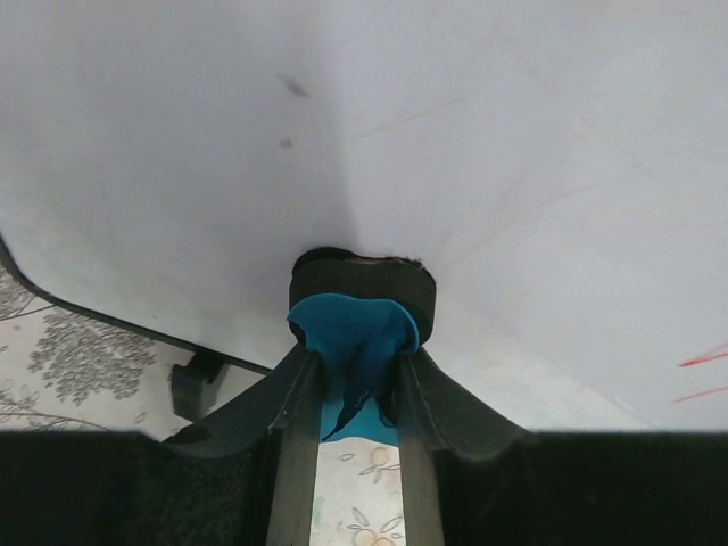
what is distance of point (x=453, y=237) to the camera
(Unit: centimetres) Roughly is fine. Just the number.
13
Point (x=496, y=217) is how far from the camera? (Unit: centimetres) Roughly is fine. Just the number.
12
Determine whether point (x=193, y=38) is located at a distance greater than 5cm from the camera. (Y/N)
Y
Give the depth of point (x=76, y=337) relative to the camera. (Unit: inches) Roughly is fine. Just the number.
8
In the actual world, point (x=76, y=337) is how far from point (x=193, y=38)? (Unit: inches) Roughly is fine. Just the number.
6
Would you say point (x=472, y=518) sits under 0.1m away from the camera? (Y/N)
Y
